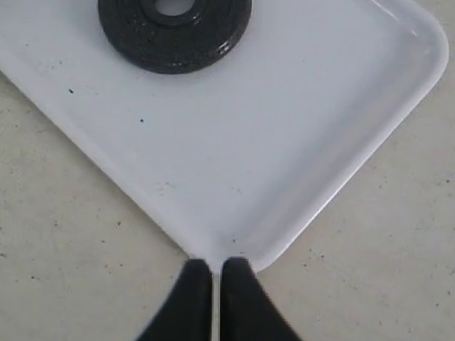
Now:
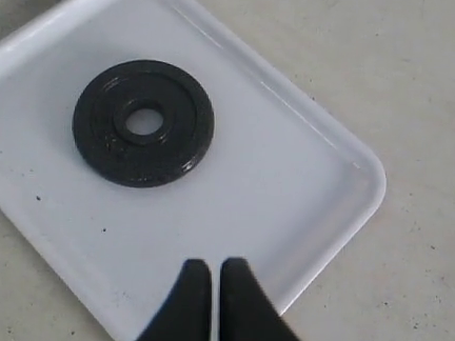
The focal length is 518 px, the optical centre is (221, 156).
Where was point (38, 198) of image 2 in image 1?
[71, 91]
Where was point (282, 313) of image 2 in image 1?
[335, 195]
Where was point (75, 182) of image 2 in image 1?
[106, 72]
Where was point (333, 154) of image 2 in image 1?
[386, 24]
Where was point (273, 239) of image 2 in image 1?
[321, 120]
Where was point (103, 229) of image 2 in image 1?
[140, 120]
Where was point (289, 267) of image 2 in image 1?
[340, 149]
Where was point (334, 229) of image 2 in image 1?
[389, 106]
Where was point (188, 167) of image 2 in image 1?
[225, 49]
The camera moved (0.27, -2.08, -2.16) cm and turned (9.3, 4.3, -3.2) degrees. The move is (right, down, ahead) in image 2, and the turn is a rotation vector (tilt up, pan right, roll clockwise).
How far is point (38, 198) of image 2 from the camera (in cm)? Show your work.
Same point in image 1: (71, 91)
Lens distortion: small
Without the rotation = (71, 91) rotated by (-9.3, -4.3, 3.2) degrees = (31, 165)
Parallax in y = 165 - 198 = -33 px
Pixels from centre = 165 - 156 = 9 px
Depth = (focal length * move down - pixels from centre * move ahead) / parallax = (518 * (-2.08) - 9 * (-2.16)) / (-33) = (-1077.44 - (-19.44)) / (-33) = -1058 / (-33) = 32.1 cm
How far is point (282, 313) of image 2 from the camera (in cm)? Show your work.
Same point in image 1: (335, 195)
Lens distortion: small
Without the rotation = (335, 195) rotated by (-9.3, -4.3, 3.2) degrees = (293, 286)
Parallax in y = 286 - 313 = -27 px
Pixels from centre = 286 - 156 = 130 px
Depth = (focal length * move down - pixels from centre * move ahead) / parallax = (518 * (-2.08) - 130 * (-2.16)) / (-27) = (-1077.44 - (-280.8)) / (-27) = -796.64 / (-27) = 29.5 cm
